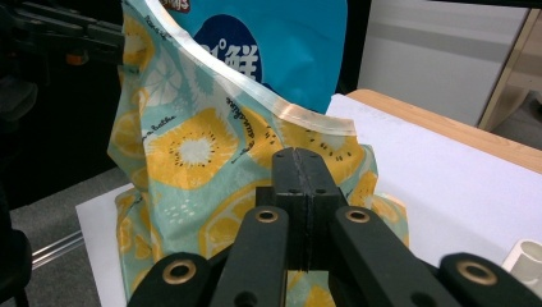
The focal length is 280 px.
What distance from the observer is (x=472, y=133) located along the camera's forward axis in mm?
464

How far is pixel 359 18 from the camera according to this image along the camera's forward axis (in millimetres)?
1305

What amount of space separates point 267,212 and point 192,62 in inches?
4.08

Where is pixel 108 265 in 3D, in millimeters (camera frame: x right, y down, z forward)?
(-174, 120, 295)

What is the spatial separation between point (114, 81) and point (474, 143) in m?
1.218

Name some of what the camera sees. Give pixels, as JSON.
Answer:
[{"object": "packet", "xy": [281, 44]}]

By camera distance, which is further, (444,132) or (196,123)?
(444,132)

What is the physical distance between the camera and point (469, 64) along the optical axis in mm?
1237

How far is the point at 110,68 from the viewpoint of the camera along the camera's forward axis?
3.610 feet

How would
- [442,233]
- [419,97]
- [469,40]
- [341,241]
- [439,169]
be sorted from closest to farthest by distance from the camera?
[341,241] → [442,233] → [439,169] → [469,40] → [419,97]

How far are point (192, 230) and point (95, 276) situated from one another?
236 millimetres

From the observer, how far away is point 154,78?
175mm

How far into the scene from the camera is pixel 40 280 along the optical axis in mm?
1012

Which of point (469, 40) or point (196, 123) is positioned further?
point (469, 40)

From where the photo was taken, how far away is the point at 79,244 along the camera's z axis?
1.119m

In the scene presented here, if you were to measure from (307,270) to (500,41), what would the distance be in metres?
1.475

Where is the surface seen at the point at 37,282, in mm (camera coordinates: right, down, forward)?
(-848, 469, 1007)

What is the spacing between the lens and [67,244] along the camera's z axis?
1.119 meters
